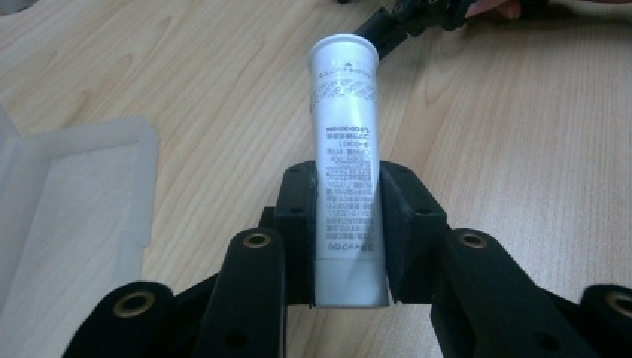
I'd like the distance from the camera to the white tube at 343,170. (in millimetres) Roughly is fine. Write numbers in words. ninety-six millimetres
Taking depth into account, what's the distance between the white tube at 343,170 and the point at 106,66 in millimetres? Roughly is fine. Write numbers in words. two hundred thirty-two millimetres
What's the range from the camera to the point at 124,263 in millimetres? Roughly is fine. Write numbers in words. one hundred fifty-nine millimetres
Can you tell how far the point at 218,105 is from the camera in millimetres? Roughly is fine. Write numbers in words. two hundred ten millimetres
